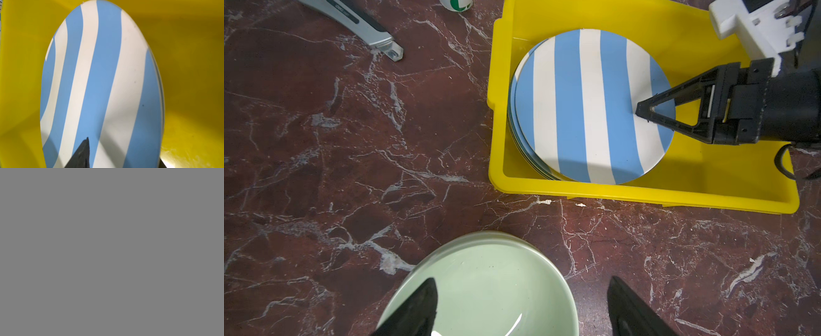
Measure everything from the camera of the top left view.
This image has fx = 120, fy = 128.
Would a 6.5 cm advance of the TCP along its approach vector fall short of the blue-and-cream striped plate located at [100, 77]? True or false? False.
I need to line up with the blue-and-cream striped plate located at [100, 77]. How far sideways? Maybe 11 mm to the left.
